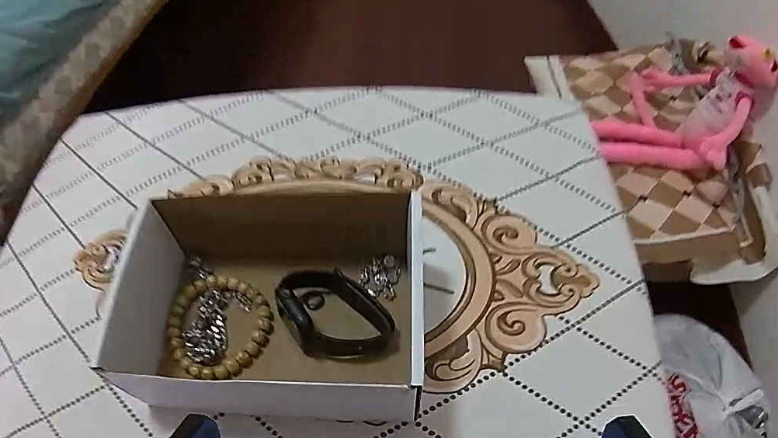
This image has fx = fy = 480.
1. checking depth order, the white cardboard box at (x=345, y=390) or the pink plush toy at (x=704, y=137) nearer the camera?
The white cardboard box.
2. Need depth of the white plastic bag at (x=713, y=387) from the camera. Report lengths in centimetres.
56.6 centimetres.
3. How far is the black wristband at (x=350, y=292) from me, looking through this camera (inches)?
12.0 inches.
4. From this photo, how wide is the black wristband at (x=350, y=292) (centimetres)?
6.6 centimetres.
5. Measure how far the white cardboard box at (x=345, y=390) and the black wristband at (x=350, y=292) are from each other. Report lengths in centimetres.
9.4 centimetres.
